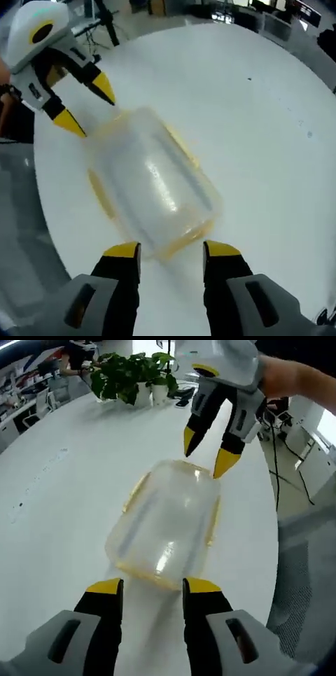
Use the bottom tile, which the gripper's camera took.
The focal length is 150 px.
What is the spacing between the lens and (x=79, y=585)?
0.579ft

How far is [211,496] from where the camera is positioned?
0.954 feet

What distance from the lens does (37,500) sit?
0.813ft

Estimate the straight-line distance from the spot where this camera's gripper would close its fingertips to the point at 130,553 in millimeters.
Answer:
106

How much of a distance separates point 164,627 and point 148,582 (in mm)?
74

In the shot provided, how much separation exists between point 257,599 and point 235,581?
0.061 m

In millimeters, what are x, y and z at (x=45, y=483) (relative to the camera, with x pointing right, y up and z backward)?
(-305, 64, -276)

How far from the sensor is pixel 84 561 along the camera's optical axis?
19.9cm

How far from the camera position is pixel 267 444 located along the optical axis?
2.156 m

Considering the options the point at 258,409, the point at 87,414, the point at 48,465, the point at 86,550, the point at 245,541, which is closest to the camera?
the point at 258,409

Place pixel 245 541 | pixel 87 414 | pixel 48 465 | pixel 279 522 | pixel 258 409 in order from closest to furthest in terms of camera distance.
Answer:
pixel 258 409 < pixel 245 541 < pixel 279 522 < pixel 48 465 < pixel 87 414

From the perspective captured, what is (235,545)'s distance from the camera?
0.780 ft

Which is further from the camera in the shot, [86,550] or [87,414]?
[87,414]

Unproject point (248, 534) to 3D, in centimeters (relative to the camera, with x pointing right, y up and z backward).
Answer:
(15.4, -4.9, -25.2)

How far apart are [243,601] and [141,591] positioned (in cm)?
16.6

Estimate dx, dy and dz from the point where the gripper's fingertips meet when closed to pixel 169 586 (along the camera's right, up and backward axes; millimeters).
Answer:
(12, -62, -70)

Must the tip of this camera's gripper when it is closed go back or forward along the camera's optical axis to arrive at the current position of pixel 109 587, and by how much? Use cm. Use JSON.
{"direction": "back", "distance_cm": 3.8}

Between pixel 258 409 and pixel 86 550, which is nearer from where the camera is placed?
pixel 258 409

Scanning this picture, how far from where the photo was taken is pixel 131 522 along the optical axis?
245 millimetres

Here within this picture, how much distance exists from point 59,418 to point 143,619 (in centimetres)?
88.4

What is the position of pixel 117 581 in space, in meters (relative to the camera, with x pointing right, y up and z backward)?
(-0.037, -0.055, -0.097)

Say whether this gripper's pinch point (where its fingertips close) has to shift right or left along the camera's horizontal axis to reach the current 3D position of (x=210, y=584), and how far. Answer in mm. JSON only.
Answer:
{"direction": "right", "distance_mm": 39}

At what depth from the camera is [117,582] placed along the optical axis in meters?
0.095

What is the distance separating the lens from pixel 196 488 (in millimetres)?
298

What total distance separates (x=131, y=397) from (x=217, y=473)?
0.541 m

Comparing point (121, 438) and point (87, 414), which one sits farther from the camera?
point (87, 414)

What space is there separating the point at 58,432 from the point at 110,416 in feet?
0.736
